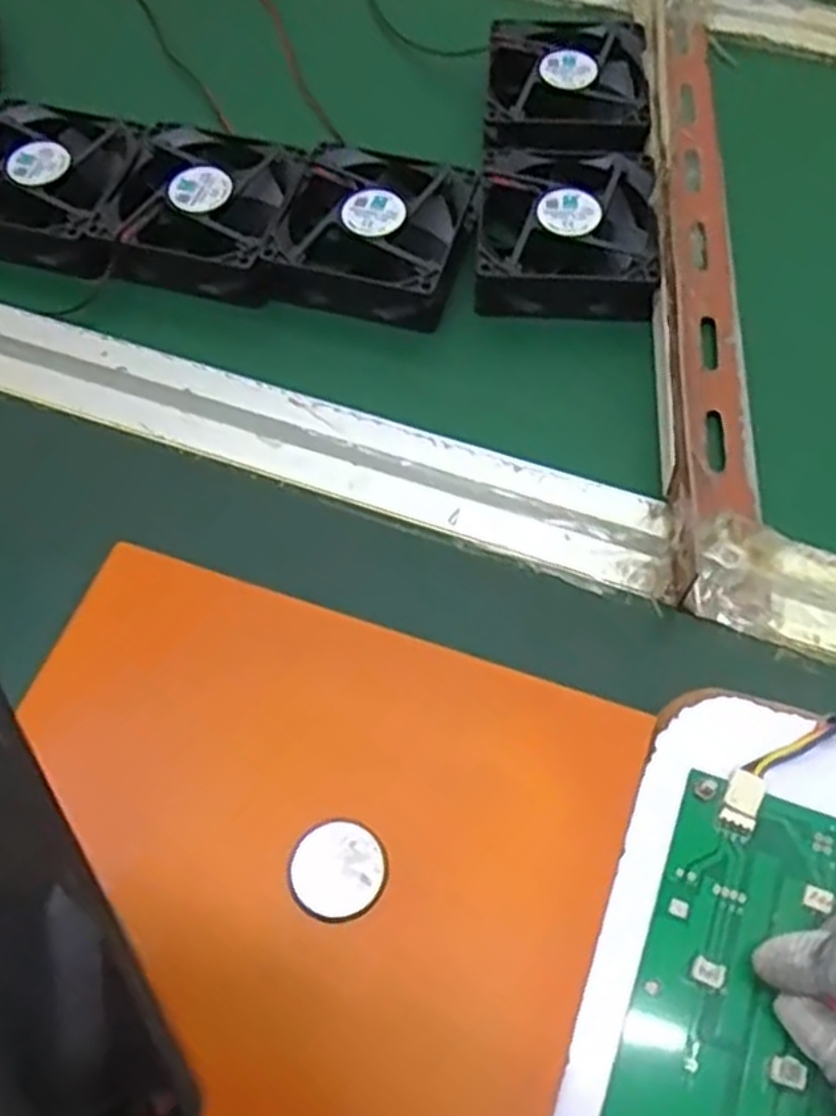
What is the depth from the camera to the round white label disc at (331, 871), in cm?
28.7
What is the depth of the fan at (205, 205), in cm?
43.9
